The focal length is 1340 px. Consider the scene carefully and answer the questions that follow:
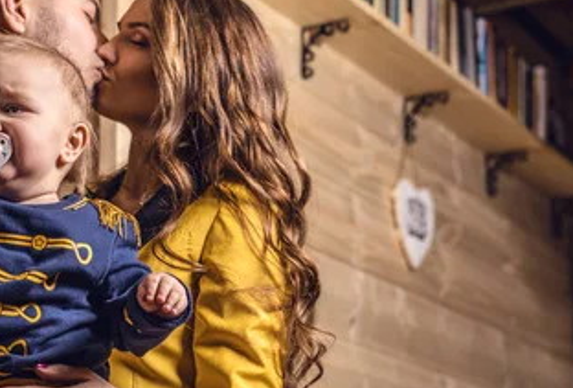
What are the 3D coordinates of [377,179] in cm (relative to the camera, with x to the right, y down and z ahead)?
(26, -4, 381)

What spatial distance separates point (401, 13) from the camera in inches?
147

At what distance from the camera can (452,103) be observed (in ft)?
13.5

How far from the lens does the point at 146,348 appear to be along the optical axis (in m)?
1.54

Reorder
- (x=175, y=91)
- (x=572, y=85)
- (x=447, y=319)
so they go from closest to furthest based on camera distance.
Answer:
1. (x=175, y=91)
2. (x=447, y=319)
3. (x=572, y=85)

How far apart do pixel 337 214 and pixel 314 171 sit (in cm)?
15

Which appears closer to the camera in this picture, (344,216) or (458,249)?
(344,216)

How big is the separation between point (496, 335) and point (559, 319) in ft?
2.19

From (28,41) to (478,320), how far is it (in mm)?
3030

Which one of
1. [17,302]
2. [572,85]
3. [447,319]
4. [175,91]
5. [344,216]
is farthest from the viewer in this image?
[572,85]

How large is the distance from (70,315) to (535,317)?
11.9 ft

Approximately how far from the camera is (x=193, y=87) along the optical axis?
72.9 inches

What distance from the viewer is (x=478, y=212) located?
4.52 m

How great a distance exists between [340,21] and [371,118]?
0.49 metres

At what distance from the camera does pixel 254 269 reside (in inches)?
68.5

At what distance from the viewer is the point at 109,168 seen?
99.3 inches

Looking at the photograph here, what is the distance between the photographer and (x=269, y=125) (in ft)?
6.22

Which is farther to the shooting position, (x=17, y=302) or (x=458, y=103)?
(x=458, y=103)

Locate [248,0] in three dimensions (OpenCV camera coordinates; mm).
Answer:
(-89, -452, 3158)

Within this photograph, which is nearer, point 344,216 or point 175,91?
point 175,91

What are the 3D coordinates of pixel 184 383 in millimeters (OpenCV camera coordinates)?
(-134, 248, 1750)

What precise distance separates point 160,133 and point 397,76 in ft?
6.84

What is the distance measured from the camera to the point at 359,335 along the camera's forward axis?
3576mm
